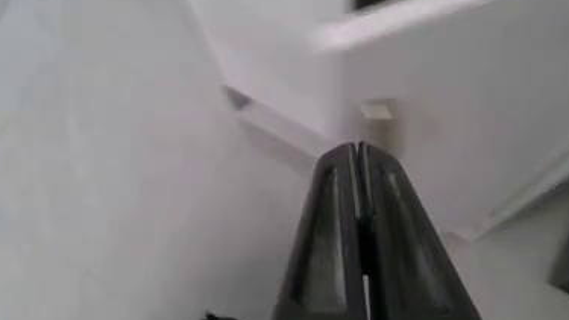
### I need to know if the spot at column 14, row 47 is closer than 100 in to the camera. Write 1 for yes and 0 for no.
1

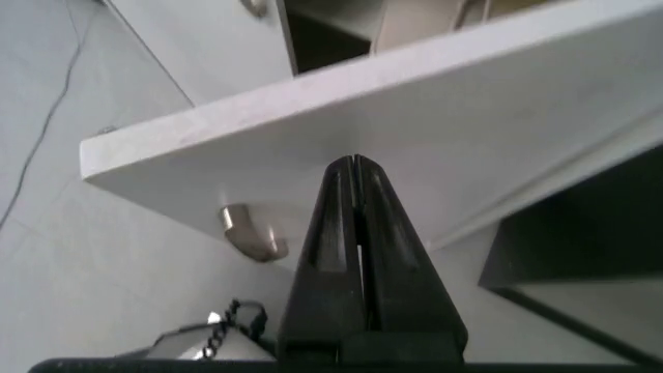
### I need to know if the spot at column 28, row 324 is closer than 20 in to the camera. Write 1 for yes and 0 for no.
0

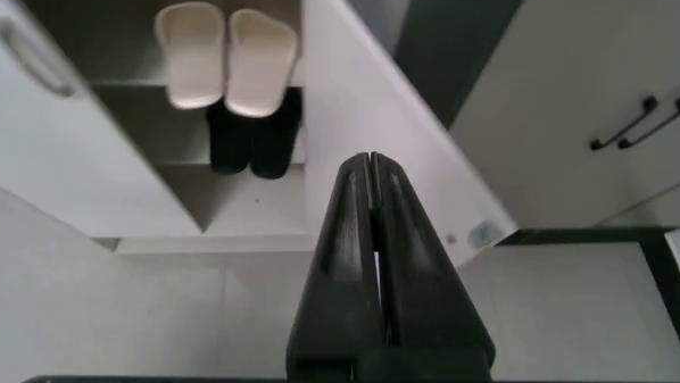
### I need to know if the spot at column 44, row 260 is closer than 18 in to the camera. Write 1 for yes and 0 for no.
0

